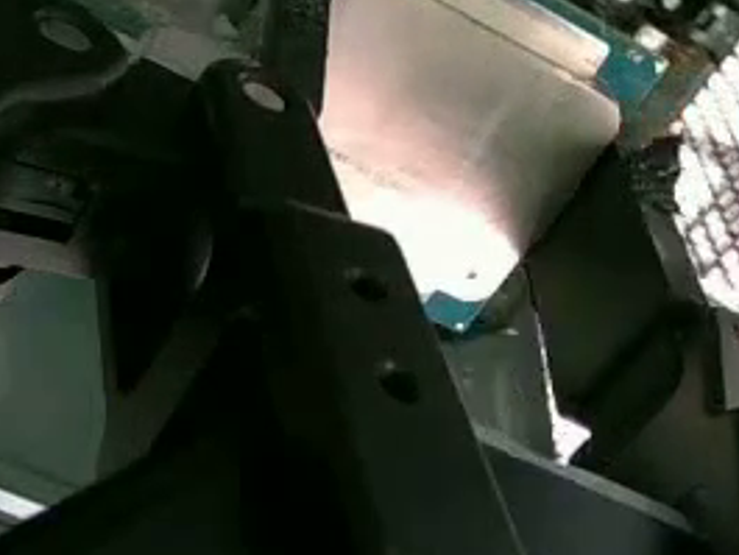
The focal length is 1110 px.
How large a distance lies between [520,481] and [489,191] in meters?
0.07

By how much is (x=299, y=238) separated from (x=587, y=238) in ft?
0.23

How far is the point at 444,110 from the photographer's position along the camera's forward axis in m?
0.14

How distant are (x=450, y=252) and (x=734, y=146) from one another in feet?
0.87

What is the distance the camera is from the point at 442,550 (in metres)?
0.07

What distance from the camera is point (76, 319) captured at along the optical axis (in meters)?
0.34

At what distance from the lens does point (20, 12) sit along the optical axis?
0.10 metres

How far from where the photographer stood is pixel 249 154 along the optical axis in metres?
0.10

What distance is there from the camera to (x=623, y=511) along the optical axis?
9.0cm

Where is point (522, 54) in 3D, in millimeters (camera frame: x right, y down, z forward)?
(20, -29, 140)

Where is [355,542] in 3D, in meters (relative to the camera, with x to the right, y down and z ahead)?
(-0.001, 0.015, 0.067)

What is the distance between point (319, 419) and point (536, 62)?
0.262 feet

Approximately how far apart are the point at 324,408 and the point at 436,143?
75 mm

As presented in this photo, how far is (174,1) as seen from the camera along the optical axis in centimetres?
35.4

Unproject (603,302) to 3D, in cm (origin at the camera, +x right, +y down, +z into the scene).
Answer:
(2.9, 0.3, 13.7)

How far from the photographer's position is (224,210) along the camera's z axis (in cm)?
9.6

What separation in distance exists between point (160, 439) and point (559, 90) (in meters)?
0.07

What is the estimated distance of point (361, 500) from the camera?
0.225ft
